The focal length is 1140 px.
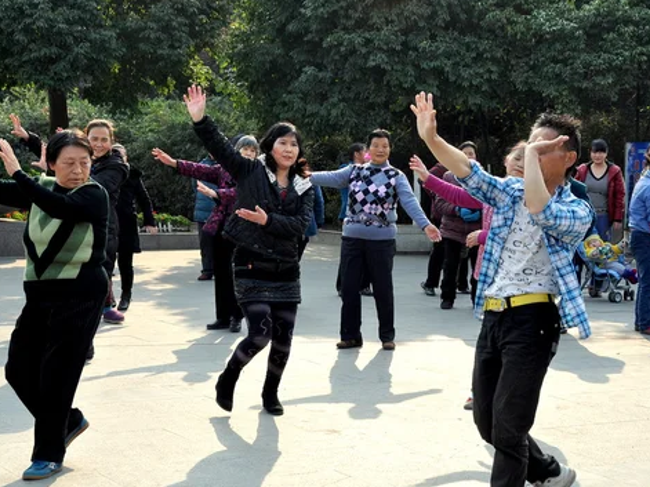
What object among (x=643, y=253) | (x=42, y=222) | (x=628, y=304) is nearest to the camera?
(x=42, y=222)

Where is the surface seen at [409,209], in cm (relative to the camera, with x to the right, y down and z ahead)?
(71, -29, 958)

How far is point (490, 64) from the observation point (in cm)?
2009

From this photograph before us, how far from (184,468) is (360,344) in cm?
411

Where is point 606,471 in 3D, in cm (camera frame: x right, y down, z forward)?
(142, 115, 571)

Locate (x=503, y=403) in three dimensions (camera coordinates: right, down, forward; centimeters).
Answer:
(71, 64, 452)

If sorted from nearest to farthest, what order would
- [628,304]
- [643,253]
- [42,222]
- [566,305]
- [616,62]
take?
[566,305] → [42,222] → [643,253] → [628,304] → [616,62]

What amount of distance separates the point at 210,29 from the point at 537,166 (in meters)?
18.7

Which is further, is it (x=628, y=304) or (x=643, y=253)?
(x=628, y=304)

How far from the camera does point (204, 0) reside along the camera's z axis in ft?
72.7

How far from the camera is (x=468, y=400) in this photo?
714 centimetres

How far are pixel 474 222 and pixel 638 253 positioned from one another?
6.73 ft

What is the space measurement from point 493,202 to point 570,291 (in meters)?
0.50

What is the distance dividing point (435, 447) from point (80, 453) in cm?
186

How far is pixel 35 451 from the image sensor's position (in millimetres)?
5355

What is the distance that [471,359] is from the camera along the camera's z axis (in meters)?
9.06

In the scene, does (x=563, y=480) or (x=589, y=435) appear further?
(x=589, y=435)

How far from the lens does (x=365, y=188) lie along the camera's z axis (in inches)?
375

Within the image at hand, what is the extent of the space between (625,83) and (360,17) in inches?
191

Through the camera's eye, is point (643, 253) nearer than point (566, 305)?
No

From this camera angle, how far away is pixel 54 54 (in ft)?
64.0

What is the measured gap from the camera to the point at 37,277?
548 centimetres

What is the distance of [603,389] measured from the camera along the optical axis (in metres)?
7.89
